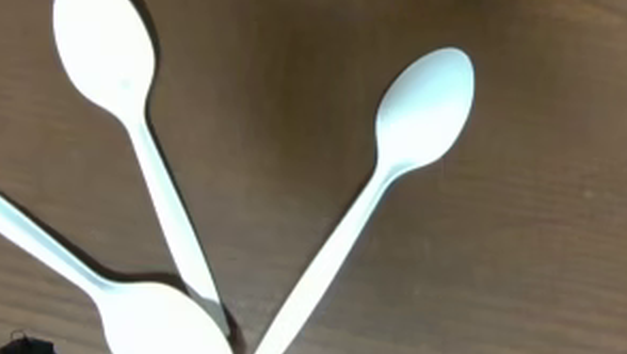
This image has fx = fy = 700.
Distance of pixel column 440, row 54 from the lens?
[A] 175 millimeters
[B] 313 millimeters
[B] 313 millimeters
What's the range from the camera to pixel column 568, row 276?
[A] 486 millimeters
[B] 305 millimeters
[B] 305 millimeters
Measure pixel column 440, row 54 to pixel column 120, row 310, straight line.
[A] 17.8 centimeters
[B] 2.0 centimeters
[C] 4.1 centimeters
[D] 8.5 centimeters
[A] 17.8 centimeters
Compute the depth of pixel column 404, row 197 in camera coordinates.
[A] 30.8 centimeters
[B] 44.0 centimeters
[A] 30.8 centimeters
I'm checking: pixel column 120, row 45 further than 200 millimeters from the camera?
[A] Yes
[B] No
[A] Yes
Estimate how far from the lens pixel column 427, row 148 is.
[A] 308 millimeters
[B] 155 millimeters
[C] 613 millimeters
[A] 308 millimeters
